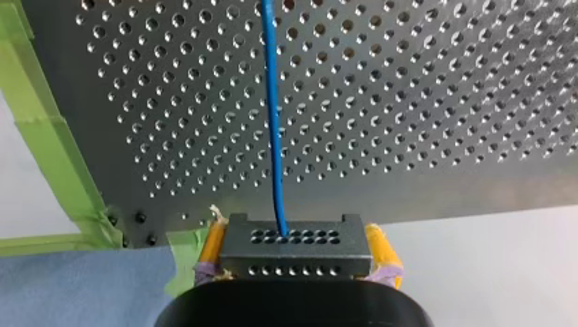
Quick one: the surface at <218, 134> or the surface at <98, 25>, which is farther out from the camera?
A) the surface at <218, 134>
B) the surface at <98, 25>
A) the surface at <218, 134>
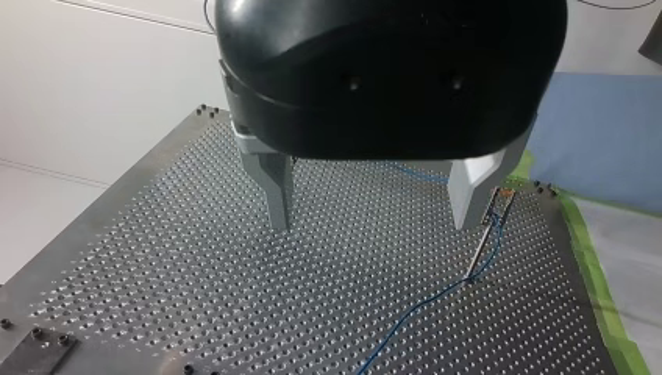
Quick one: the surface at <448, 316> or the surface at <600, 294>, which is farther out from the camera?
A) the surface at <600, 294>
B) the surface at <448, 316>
A) the surface at <600, 294>
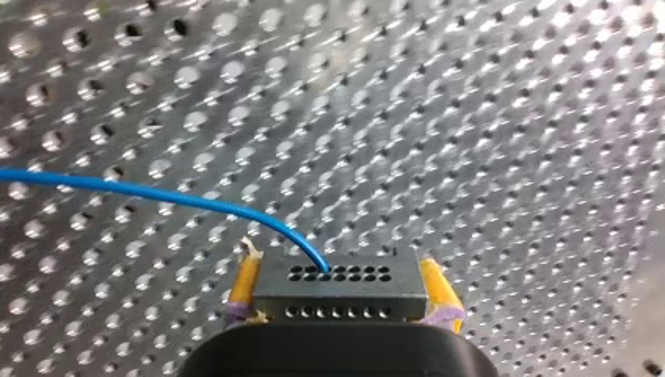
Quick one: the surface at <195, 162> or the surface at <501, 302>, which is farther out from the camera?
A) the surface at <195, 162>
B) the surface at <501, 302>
B) the surface at <501, 302>
